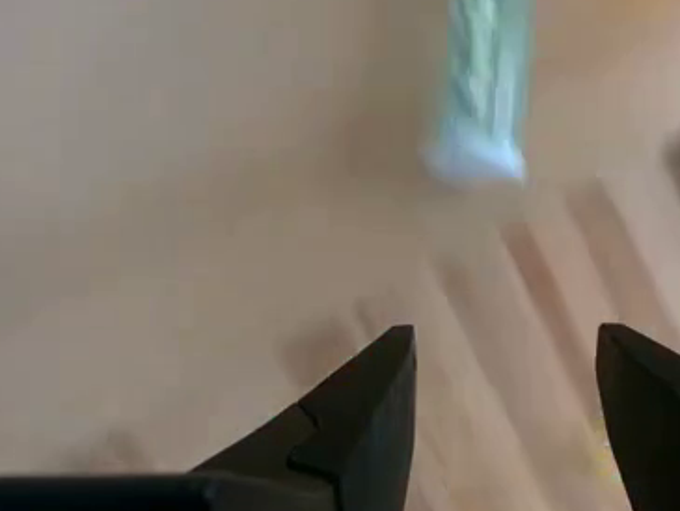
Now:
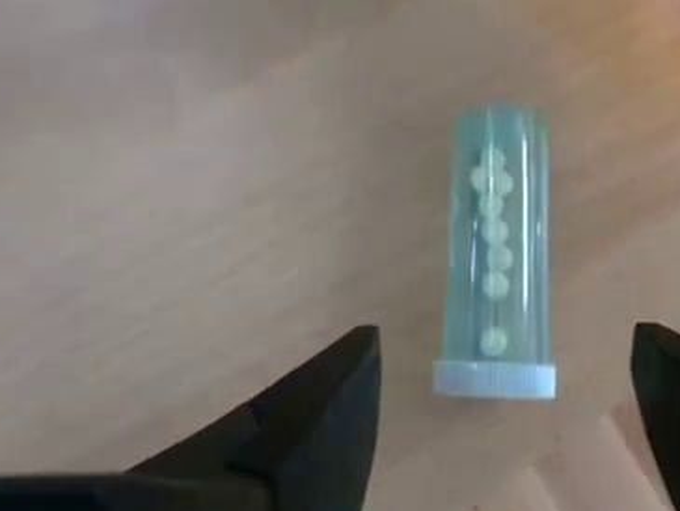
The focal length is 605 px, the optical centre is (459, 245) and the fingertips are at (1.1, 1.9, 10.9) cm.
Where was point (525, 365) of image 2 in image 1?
[500, 144]
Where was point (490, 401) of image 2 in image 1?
[461, 183]
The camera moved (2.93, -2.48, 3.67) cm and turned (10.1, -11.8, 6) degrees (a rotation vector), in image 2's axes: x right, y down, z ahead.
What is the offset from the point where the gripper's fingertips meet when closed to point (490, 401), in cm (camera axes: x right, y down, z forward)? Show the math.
Same point in image 1: (461, 183)
Lens distortion: small
Corrected for the turn = (461, 183) rotated by (-10.1, 11.8, -6) degrees = (586, 283)
Disparity in y = 283 - 401 = -118 px
Pixels from centre = 283 - 245 = 38 px
Depth = (focal length * move down - pixels from centre * move ahead) / disparity = (605 * (-2.48) - 38 * 3.67) / (-118) = (-1500.4 - 139.46) / (-118) = -1639.86 / (-118) = 13.9 cm
Right of the camera = (x - centre x) * depth / focal length = (490 - 459) * 13.9 / 605 = 0.7 cm
Down from the camera = (y - centre y) * depth / focal length = (401 - 245) * 13.9 / 605 = 3.6 cm
From the fingertips = (right, down, depth) - fingertips = (0.7, 3.6, 13.9) - (1.1, 1.9, 10.9) = (-0.4, 1.7, 3.0) cm
Between the fingers? no
